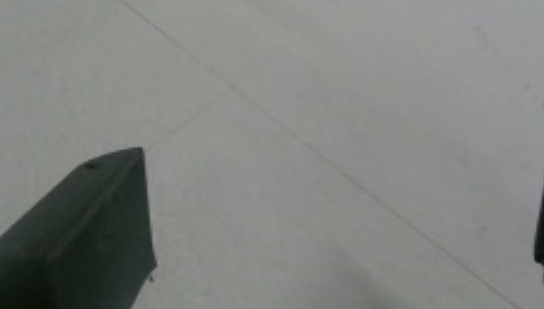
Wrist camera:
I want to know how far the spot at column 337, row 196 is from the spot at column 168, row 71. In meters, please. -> roughly 0.076 meters
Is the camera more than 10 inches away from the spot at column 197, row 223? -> no
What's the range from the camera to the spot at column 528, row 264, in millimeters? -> roughly 145 millimeters
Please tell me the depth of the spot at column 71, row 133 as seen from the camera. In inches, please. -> roughly 6.8 inches
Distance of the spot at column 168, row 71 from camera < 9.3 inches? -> yes
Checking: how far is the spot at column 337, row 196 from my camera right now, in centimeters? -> roughly 15.9 centimeters
